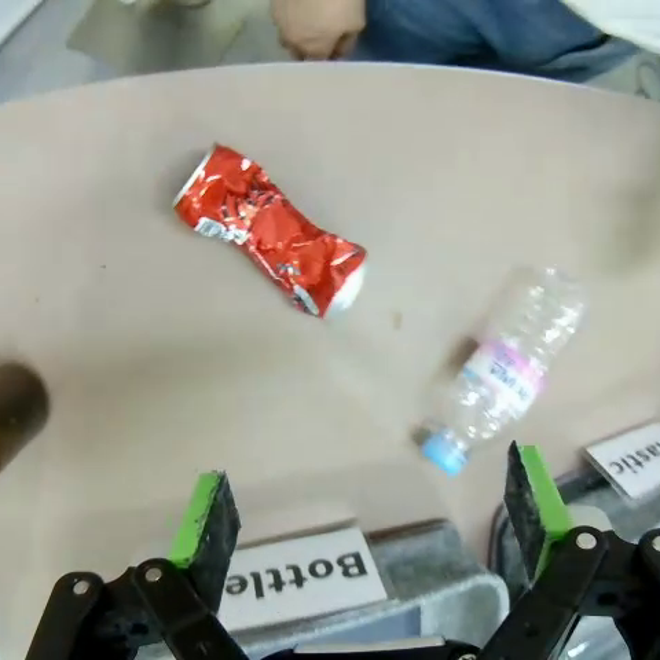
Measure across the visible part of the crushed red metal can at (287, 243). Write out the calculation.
Physical span ≈ 12.3 cm
Opposite edges: (194, 173), (356, 295)
Apparent span = sqrt((356 - 194)^2 + (295 - 173)^2) = 203 px
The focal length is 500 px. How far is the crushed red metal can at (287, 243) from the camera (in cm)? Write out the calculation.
Depth = focal length * physical span / apparent span = 500 * 12.3 / 203 = 30.3 cm
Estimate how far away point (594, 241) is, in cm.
38.3
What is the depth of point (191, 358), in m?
0.33
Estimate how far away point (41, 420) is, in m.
0.31
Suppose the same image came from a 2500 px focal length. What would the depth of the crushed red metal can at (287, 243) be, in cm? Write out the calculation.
Depth = focal length * physical span / apparent span = 2500 * 12.3 / 203 = 151.5 cm
